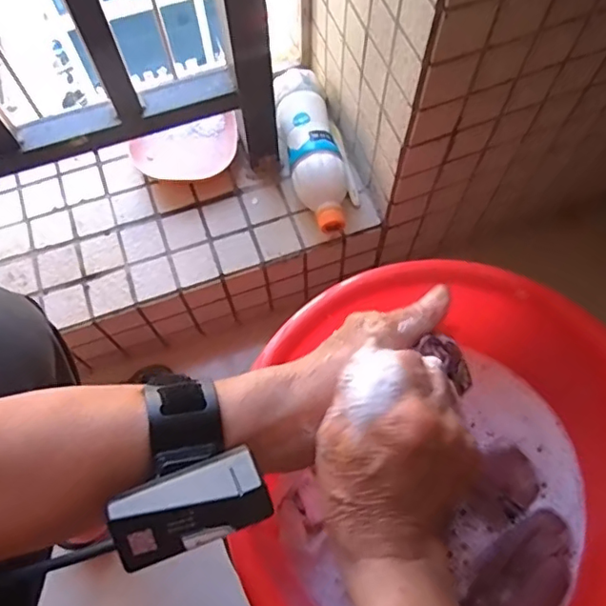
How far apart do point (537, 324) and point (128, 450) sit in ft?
1.094

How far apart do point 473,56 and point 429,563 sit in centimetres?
37.7

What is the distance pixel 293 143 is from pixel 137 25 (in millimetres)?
205

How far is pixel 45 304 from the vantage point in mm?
624

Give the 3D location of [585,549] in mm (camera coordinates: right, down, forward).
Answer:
(242, 211, 478)

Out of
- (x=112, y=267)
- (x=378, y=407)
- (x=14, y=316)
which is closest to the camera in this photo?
(x=378, y=407)

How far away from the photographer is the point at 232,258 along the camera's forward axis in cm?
64.4

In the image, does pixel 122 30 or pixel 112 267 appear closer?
pixel 122 30

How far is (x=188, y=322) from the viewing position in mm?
698

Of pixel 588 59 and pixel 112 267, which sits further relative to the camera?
pixel 112 267

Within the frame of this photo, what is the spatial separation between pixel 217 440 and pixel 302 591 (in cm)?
26.5

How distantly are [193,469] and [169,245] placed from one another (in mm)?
426

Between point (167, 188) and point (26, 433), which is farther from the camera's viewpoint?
point (167, 188)

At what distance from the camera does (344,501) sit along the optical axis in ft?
0.867

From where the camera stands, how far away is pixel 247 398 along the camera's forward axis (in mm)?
293

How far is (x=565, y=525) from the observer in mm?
489

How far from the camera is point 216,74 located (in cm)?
56.7

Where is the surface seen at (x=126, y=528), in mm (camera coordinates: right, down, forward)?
(-76, 97, 241)

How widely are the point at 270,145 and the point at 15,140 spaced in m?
0.266

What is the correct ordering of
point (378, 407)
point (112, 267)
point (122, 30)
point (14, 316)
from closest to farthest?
point (378, 407) → point (14, 316) → point (122, 30) → point (112, 267)

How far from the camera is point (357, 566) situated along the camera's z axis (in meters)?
0.258

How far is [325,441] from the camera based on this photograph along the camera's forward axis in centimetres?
27.5

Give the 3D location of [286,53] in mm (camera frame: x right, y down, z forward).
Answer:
(-22, -333, 746)
